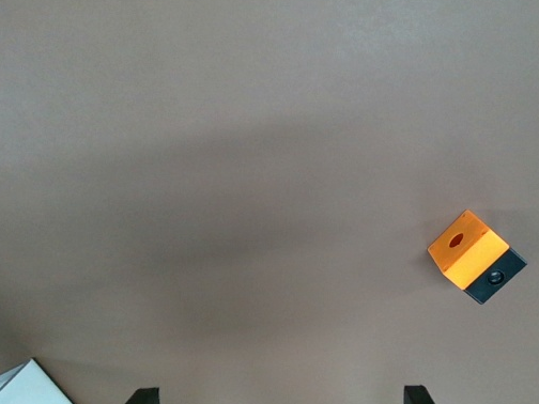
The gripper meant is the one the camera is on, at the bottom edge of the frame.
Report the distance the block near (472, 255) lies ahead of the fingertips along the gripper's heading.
It's 292 mm.
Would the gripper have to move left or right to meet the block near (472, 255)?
Should be right.
